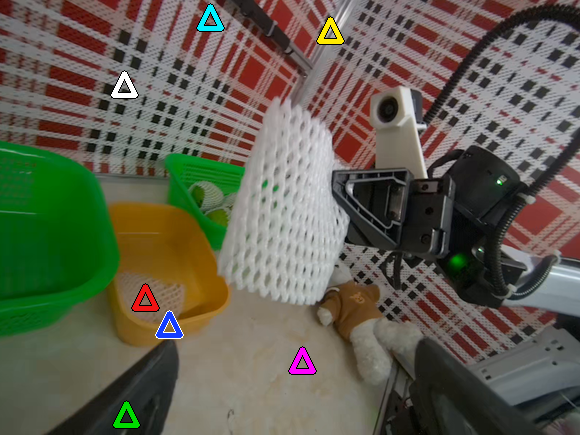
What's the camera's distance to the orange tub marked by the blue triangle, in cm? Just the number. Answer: 32.6
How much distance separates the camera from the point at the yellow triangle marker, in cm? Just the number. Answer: 75.5
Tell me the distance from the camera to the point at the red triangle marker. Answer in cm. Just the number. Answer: 37.0
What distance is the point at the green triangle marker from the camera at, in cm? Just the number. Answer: 7.0
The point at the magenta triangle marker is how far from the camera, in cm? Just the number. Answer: 48.3
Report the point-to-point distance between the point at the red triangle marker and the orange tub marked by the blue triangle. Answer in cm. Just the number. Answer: 7.5
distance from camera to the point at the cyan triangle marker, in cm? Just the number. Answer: 52.3
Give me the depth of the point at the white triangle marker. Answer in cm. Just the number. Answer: 51.1
